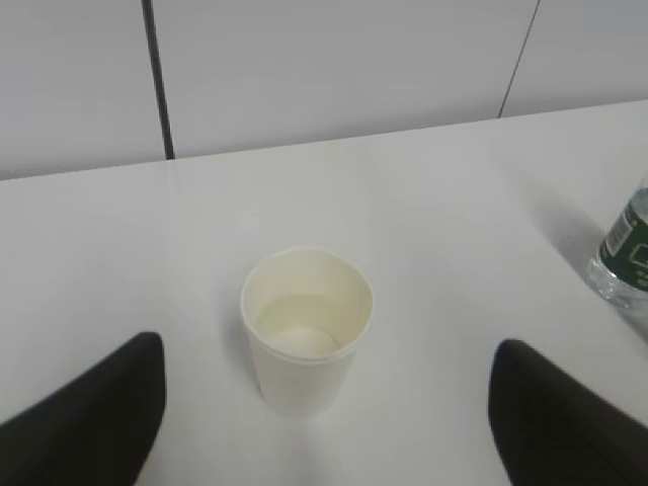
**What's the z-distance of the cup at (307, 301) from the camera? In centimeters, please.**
31 cm

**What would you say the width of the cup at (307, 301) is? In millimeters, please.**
64 mm

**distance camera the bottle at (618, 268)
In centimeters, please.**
36 cm

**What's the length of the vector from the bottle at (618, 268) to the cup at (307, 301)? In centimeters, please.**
23 cm

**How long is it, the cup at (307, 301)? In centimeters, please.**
9 cm

